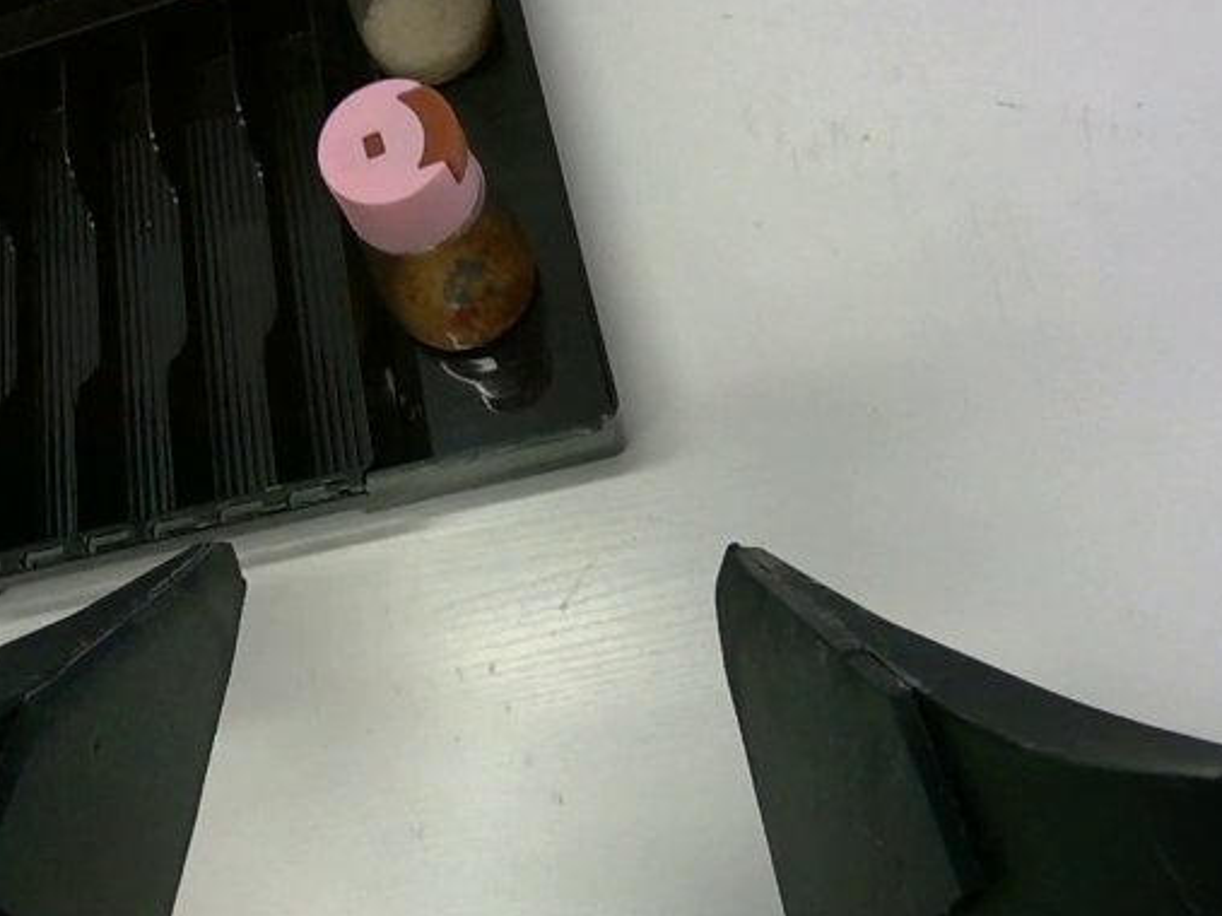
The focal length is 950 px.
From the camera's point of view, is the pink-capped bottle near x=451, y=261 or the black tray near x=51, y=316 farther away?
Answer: The black tray lies farther out.
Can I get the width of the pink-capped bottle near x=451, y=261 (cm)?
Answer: I'd say 5 cm.
